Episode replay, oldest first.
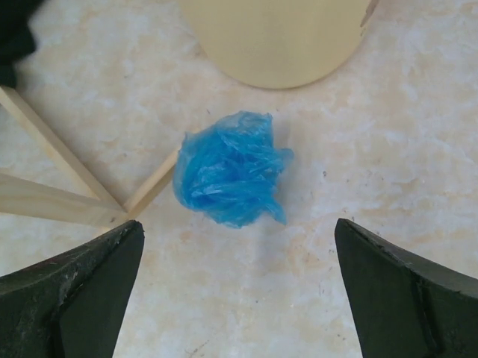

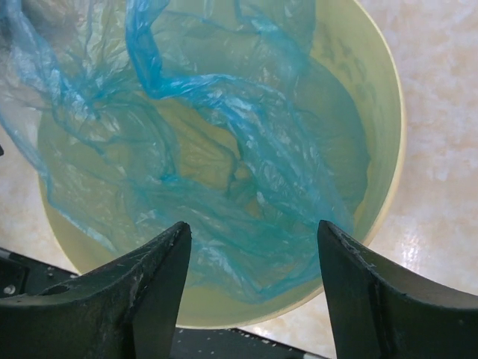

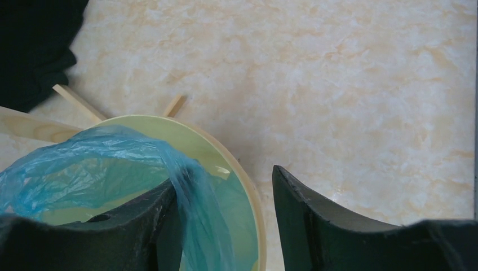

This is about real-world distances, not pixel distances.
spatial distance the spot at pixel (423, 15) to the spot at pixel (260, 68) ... 31.5 centimetres
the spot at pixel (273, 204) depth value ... 42.6 centimetres
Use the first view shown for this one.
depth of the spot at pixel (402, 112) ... 35.3 centimetres
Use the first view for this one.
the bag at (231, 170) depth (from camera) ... 30.2 centimetres
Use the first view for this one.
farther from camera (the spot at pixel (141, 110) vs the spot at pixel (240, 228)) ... the spot at pixel (141, 110)
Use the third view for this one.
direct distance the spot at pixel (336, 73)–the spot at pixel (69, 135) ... 44.0 centimetres
